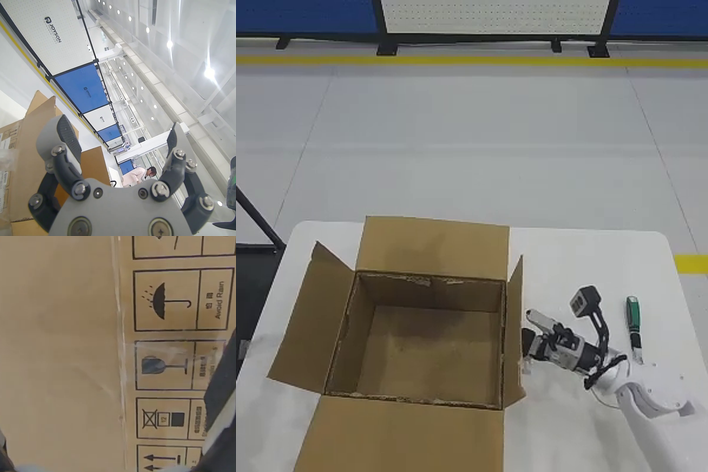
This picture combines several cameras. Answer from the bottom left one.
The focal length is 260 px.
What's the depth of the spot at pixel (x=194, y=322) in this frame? From where the picture was taken, the spot at pixel (x=194, y=322) is about 13.6 cm away.
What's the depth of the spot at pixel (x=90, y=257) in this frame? From where the picture was taken, the spot at pixel (x=90, y=257) is about 12.0 cm away.
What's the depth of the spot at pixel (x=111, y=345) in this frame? From where the picture was taken, the spot at pixel (x=111, y=345) is about 14.5 cm away.
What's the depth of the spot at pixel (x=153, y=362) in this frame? From where the picture was taken, the spot at pixel (x=153, y=362) is about 14.9 cm away.
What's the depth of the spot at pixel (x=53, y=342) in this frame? From where the picture was taken, the spot at pixel (x=53, y=342) is about 14.4 cm away.
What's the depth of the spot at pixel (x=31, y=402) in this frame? From where the picture was taken, the spot at pixel (x=31, y=402) is about 16.6 cm away.
